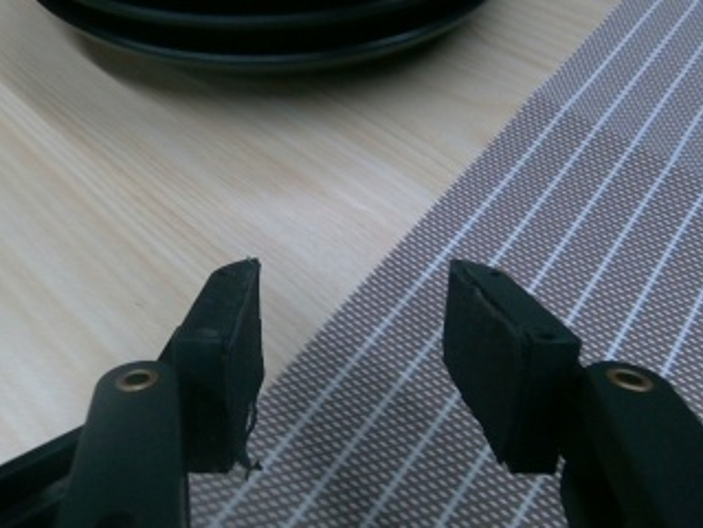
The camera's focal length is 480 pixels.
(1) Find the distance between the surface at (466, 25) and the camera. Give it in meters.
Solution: About 0.206 m from the camera.
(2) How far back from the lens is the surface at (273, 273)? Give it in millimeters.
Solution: Its depth is about 139 mm.
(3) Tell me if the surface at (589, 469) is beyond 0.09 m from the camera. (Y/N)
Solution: N.
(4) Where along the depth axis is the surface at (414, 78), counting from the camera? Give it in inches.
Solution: 7.3 in or so.
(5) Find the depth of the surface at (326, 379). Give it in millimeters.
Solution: 123 mm from the camera.
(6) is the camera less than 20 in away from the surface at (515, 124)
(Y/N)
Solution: Y.
